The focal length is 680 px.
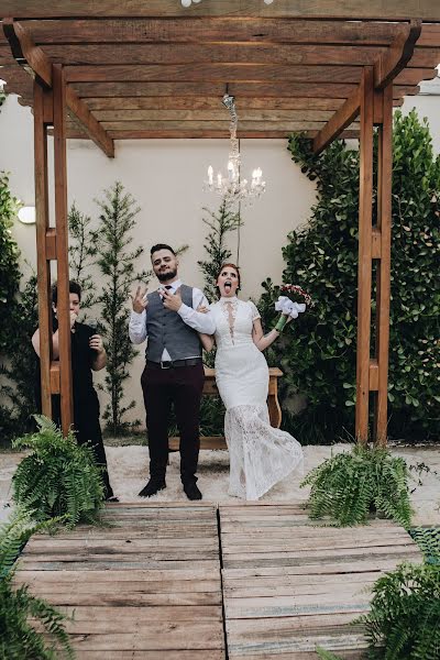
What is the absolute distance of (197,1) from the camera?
395cm

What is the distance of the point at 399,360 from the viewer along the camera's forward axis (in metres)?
6.89

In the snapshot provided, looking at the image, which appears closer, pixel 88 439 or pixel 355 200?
pixel 88 439

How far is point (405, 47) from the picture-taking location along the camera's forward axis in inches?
159

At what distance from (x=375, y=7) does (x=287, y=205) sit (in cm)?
371

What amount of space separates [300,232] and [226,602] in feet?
17.1

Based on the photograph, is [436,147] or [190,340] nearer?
[190,340]

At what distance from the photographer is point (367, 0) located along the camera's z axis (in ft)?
13.0

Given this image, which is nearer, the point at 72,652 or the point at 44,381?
the point at 72,652

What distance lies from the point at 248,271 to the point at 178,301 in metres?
2.83

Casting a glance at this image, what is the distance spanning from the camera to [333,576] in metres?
3.15

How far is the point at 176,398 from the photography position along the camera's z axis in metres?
5.08

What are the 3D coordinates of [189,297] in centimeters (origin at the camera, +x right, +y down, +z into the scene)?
(-23, -25, 516)

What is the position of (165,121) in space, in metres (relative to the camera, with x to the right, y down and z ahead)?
(-0.54, -2.07, 6.79)

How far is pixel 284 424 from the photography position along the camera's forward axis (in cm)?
747

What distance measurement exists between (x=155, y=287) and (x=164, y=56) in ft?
11.3

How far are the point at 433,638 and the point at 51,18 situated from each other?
12.3 feet

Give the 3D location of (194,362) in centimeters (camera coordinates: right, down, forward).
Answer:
(-19, 24, 507)

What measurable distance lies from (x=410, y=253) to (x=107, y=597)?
512 cm

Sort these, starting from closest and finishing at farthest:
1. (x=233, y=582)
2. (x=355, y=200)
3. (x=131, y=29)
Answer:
(x=233, y=582)
(x=131, y=29)
(x=355, y=200)

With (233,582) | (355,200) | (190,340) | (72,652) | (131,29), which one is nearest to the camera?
(72,652)

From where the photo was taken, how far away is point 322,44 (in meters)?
4.35

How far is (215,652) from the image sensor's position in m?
2.50
